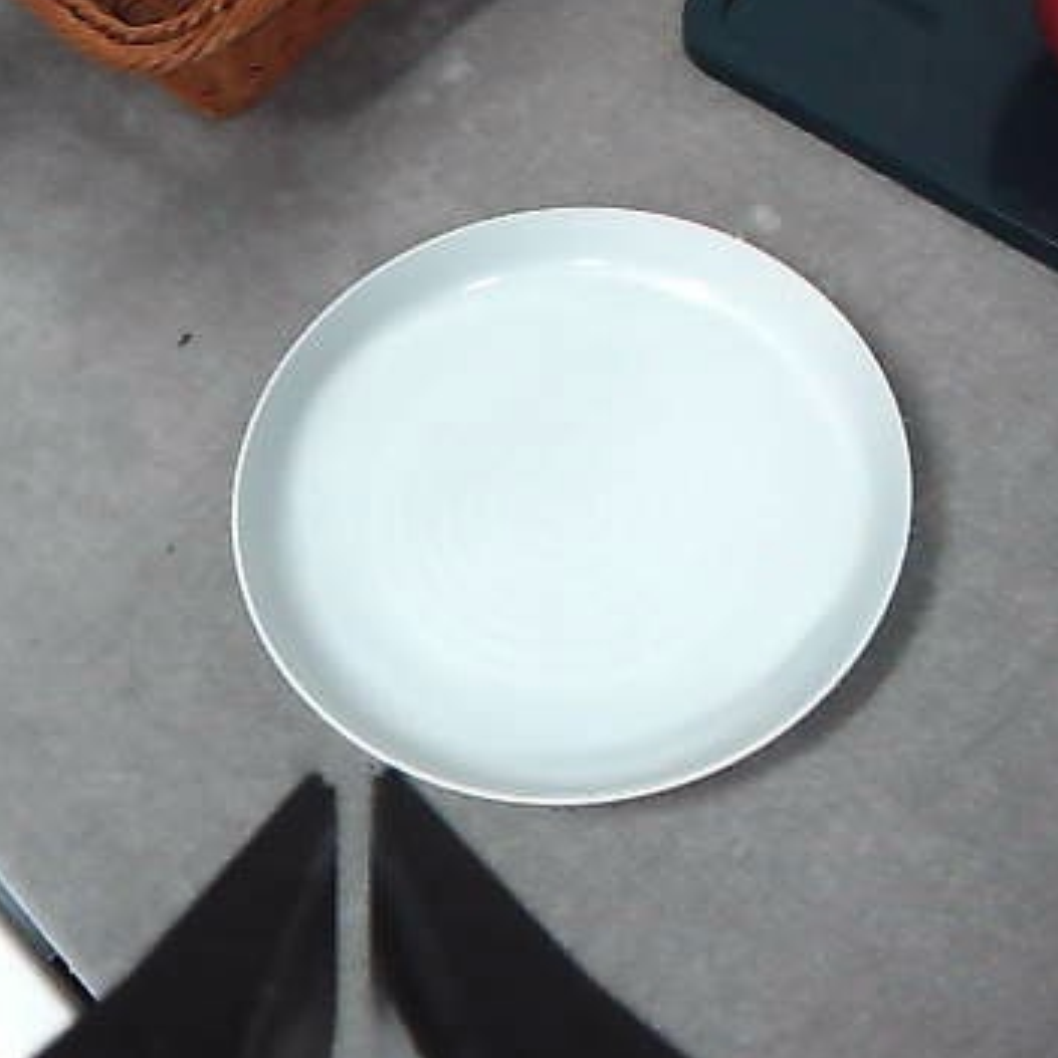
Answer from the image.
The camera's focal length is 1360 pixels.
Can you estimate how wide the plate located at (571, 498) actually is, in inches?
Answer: 7.4 in
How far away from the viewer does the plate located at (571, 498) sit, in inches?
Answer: 15.4 in
